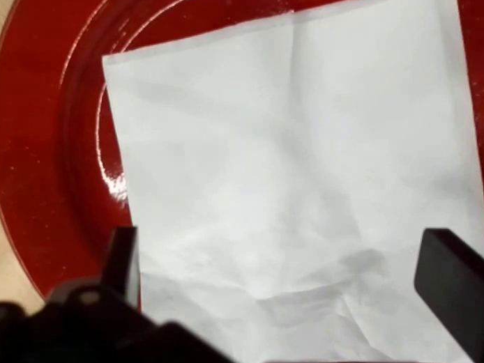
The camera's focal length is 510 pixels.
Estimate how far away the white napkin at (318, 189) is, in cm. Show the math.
True span ≈ 16.4 cm
Edge pixels: (131, 217), (480, 166)
Span in the image = √((480 - 131)² + (217 - 166)²) = 353 px
Depth = focal length × true span / span in the image = 510 × 16.4 / 353 = 23.7 cm
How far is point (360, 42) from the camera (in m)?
0.23
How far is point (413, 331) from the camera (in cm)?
23.3
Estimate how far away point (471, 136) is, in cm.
21.8
